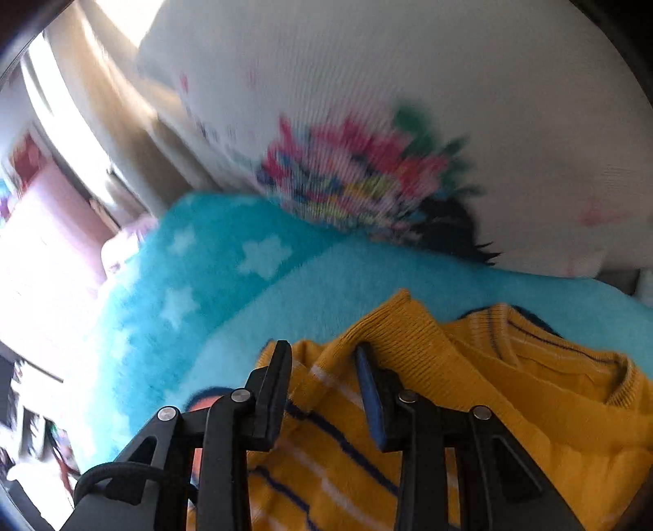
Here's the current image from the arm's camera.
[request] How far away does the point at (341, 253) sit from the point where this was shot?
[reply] around 21.0 centimeters
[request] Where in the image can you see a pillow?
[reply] (408, 102)
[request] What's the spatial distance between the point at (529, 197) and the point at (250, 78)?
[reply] around 16.3 centimeters
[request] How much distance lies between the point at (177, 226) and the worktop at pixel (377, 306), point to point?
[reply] no worktop in view
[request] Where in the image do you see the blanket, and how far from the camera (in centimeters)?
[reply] (245, 286), 22.5 centimeters
